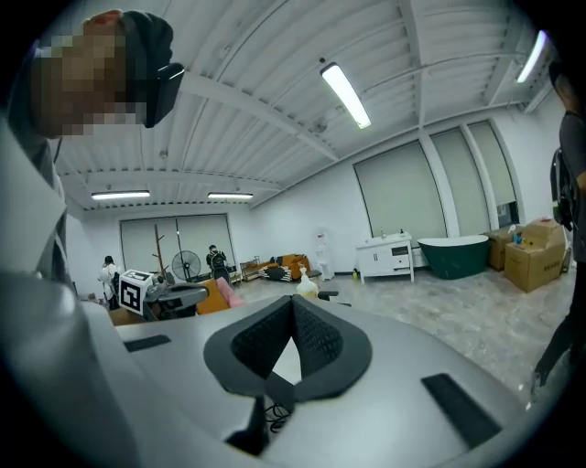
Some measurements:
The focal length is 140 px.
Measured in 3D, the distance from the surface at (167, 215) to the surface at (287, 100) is 4.21m.
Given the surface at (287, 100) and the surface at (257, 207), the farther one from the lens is the surface at (257, 207).
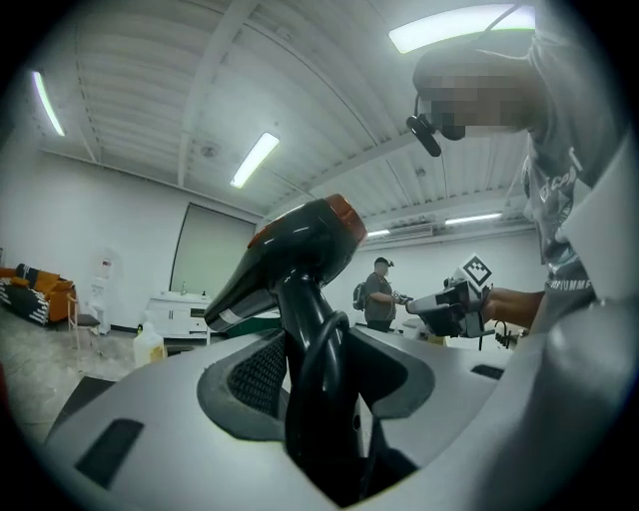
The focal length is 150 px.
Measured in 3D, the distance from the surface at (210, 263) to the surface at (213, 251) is 0.27m.
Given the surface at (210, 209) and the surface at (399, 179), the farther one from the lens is the surface at (210, 209).
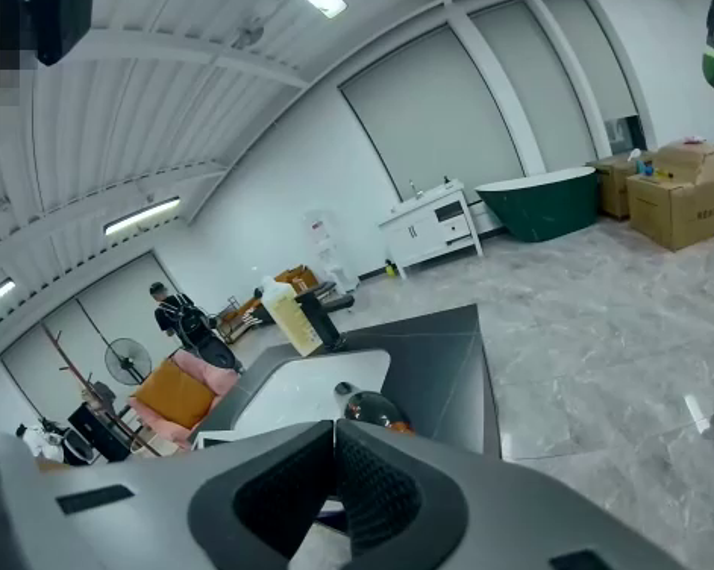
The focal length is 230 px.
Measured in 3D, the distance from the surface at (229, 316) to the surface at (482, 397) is 4.85m.
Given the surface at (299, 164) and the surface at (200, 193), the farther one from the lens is the surface at (200, 193).
